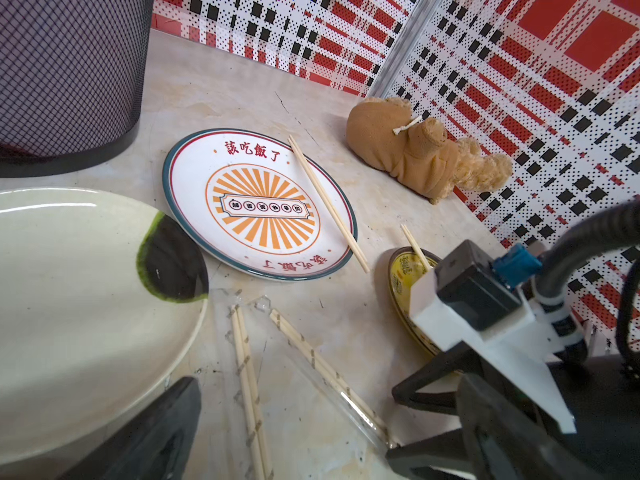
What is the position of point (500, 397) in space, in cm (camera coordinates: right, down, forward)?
(5.3, 4.3, 7.8)

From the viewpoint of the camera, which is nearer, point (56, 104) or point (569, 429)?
point (569, 429)

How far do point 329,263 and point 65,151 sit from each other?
22.9 centimetres

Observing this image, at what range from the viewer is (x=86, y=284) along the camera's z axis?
17.4cm

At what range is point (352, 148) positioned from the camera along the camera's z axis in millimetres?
478

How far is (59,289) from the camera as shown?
166 mm

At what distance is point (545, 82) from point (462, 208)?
11.34 inches

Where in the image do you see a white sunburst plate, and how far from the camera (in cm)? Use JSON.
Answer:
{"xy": [187, 183], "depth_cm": 25.1}

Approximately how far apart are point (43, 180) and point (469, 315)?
0.30m

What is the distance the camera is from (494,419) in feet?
0.24

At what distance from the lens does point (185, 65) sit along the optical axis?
0.41 meters

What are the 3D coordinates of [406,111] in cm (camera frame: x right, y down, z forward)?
(14.7, -20.4, 45.1)

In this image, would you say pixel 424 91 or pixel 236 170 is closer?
pixel 236 170

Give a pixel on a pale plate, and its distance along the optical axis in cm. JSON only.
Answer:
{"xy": [43, 311], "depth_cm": 15.6}

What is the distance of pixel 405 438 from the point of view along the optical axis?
0.21 metres

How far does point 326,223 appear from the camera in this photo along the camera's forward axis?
31.9 centimetres

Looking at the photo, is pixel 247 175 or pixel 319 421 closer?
pixel 319 421

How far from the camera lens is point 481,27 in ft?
2.00

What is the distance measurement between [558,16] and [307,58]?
20.40 inches
